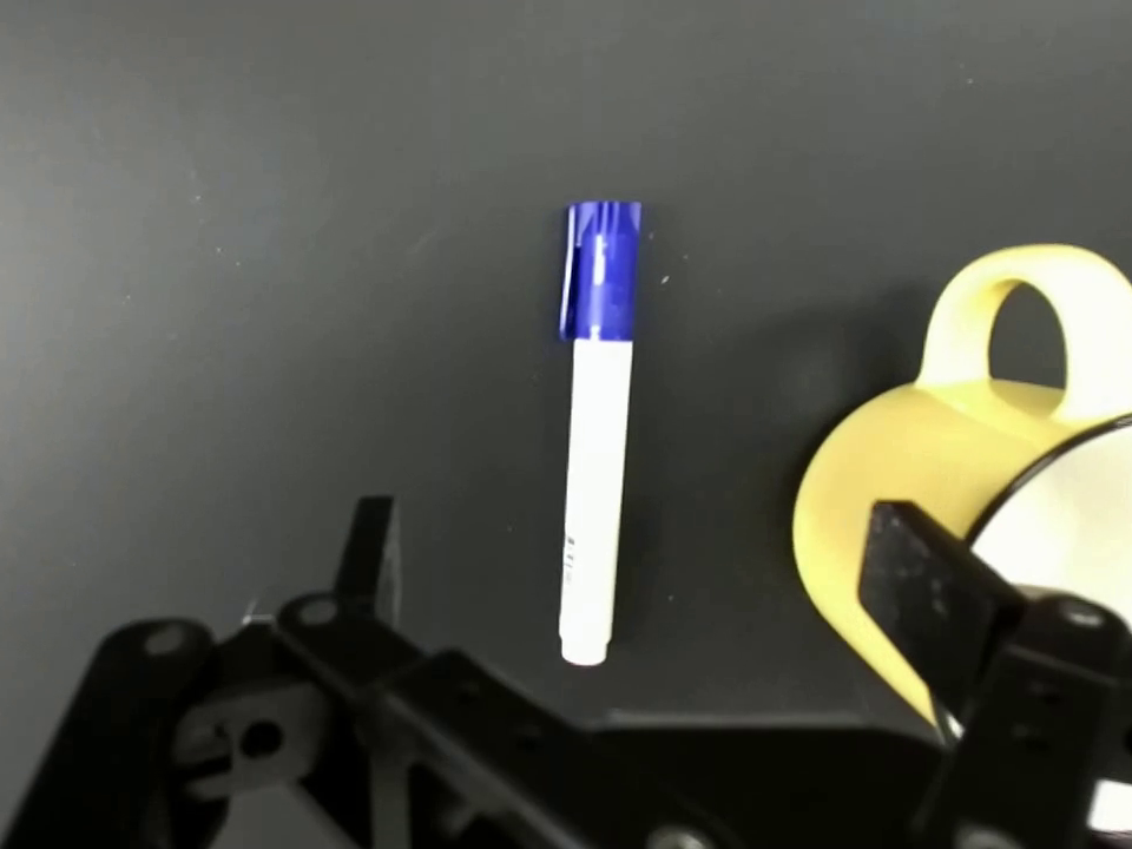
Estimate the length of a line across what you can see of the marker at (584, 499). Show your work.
True size ≈ 13.2 cm
Endpoints: (573, 663), (605, 202)
Size in pixels = √((605 − 573)² + (663 − 202)²) = 462 px
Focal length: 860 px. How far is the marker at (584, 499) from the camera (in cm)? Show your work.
Depth = focal length × true size / size in pixels = 860 × 13.2 / 462 = 24.6 cm
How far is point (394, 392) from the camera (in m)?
0.249
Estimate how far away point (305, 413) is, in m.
0.249
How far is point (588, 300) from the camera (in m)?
0.235
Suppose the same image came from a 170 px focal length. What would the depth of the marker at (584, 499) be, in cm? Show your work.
Depth = focal length × true size / size in pixels = 170 × 13.2 / 462 = 4.9 cm
